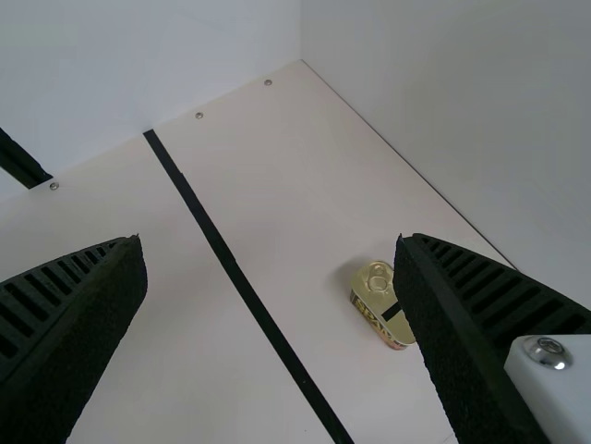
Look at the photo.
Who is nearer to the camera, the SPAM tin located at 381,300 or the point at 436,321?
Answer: the point at 436,321
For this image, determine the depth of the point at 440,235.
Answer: 50.4 centimetres
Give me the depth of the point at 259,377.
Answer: 42.3 centimetres
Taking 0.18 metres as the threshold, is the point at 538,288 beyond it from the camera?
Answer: no
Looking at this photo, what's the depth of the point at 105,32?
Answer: 47.0 centimetres
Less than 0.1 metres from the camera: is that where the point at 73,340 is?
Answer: yes
